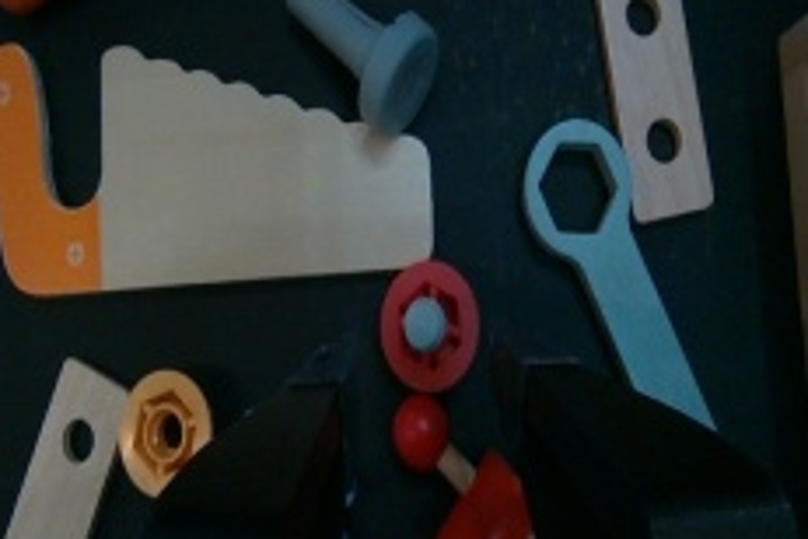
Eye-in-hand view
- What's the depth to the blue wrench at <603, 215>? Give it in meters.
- 0.193 m
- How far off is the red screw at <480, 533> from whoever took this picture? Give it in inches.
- 6.9 in
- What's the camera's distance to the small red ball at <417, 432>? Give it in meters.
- 0.180 m
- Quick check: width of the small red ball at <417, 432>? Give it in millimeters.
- 17 mm
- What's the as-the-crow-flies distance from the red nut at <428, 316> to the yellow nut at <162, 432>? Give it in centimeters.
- 10.3 cm
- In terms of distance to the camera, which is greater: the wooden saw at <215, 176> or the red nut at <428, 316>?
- the wooden saw
